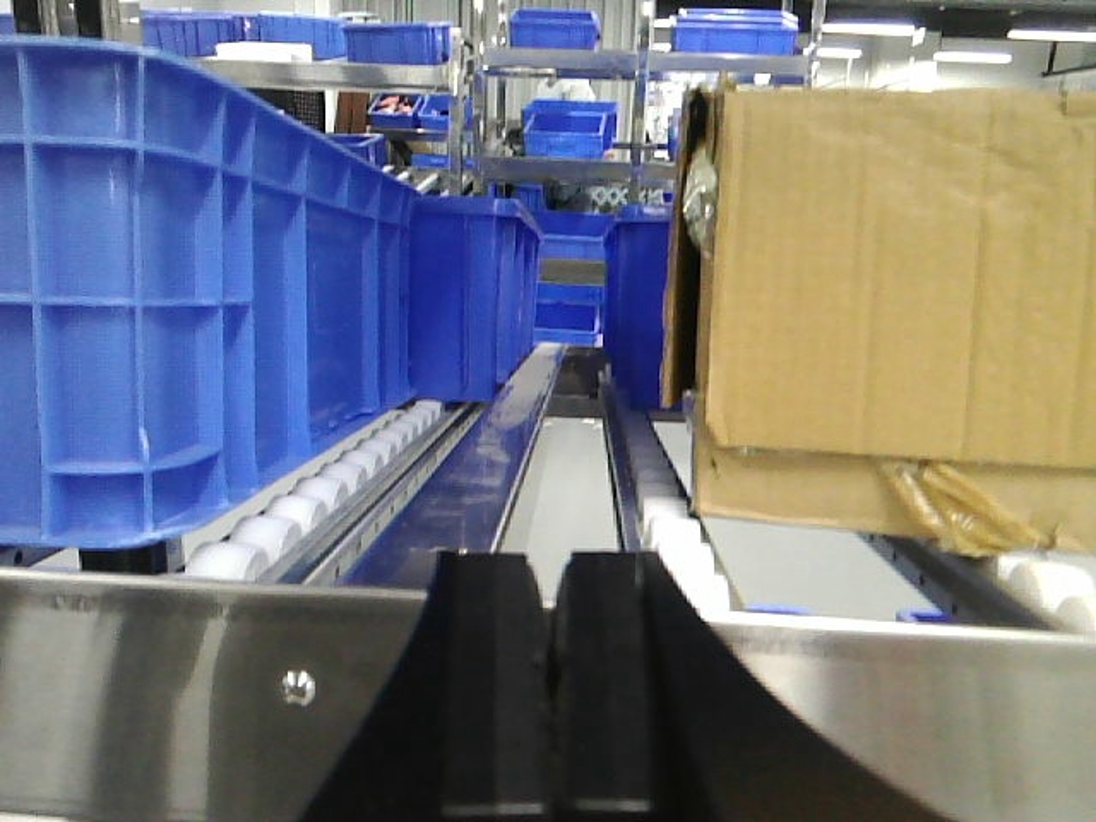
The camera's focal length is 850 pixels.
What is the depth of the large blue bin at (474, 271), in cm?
72.0
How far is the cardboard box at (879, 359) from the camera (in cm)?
36.6
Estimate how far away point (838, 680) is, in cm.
23.8
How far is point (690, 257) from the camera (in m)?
0.43
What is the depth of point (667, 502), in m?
0.43
